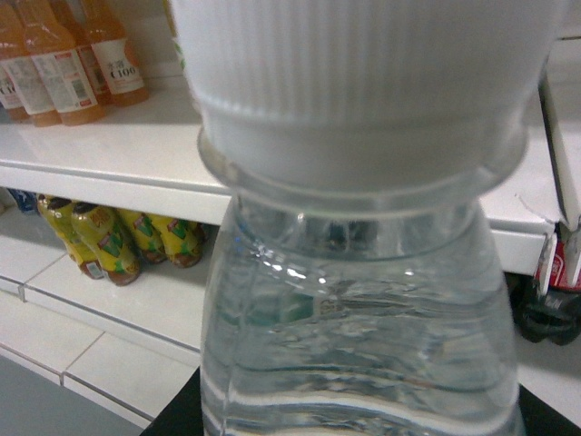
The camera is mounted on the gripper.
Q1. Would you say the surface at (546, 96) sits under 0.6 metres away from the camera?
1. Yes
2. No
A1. 1

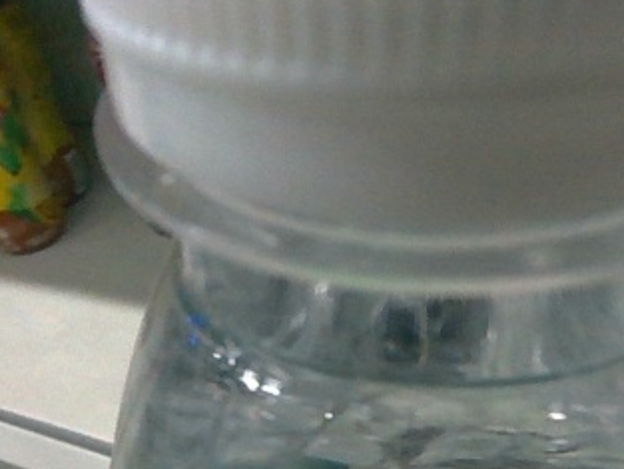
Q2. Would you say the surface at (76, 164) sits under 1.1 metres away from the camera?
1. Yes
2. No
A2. 1

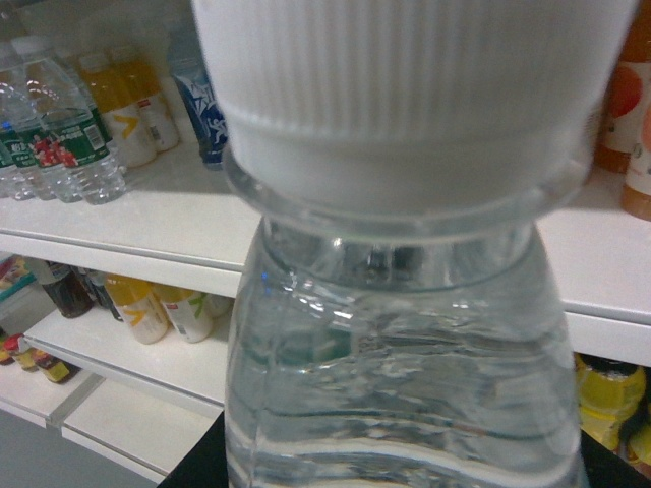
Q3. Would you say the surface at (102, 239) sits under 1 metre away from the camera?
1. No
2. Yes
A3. 2

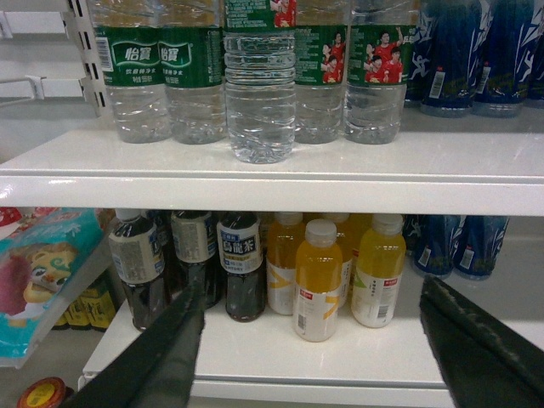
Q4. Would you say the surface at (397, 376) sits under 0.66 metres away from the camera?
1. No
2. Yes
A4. 2

